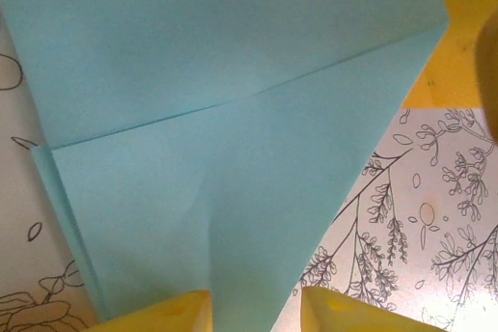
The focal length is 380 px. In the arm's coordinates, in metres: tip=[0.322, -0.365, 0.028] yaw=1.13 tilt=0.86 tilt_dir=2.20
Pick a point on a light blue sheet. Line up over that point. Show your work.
Light blue sheet: pixel (198, 38)
Going straight down, the gripper lands at: (249, 306)
Offset right in the image ~ -0.020 m
Offset up in the image ~ 0.066 m
Image right, in the arm's axes = (cos(yaw), sin(yaw)) = (cos(1.13), sin(1.13)) = (0.427, 0.904)
Image up, in the arm's axes = (-sin(yaw), cos(yaw)) = (-0.904, 0.427)
Move = offset right * image right + offset up * image up = -0.020 * (0.427, 0.904) + 0.066 * (-0.904, 0.427) = (-0.068, 0.010) m
New position = tip + move = (0.322, -0.365) + (-0.068, 0.010) = (0.254, -0.355) m
Length of the move = sqrt((-0.068)**2 + 0.010**2) = 0.069 m
Lined up already (within 0.02 m)? 0.069 >= 0.02, so no
